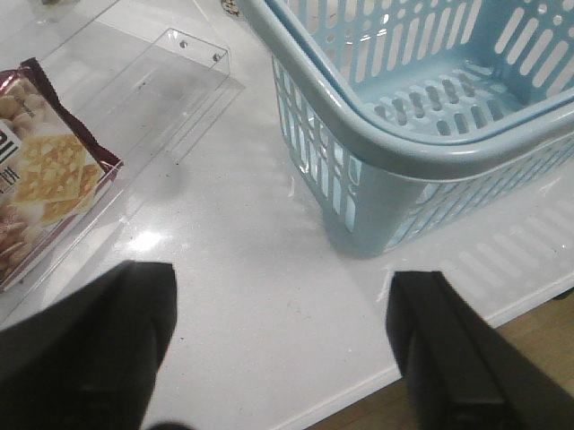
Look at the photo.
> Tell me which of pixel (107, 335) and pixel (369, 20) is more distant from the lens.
The farther one is pixel (369, 20).
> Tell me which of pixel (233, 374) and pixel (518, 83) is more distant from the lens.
The farther one is pixel (518, 83).
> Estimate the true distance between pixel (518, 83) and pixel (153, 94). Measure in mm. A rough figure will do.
391 millimeters
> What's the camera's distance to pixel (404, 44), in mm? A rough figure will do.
445 millimeters, roughly.
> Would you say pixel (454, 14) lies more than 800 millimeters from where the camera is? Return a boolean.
False
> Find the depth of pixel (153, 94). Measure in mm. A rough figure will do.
Around 487 millimeters.
